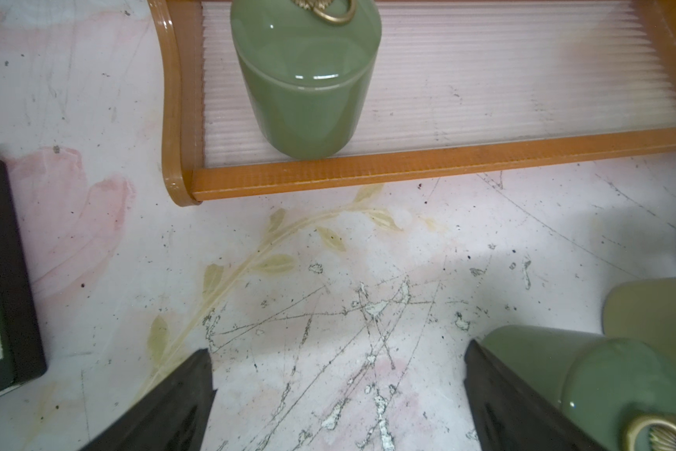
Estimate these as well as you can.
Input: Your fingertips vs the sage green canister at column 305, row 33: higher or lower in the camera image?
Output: lower
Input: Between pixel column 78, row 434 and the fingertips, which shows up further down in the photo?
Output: pixel column 78, row 434
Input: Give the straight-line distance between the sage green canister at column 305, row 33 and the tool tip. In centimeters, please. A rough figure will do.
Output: 13
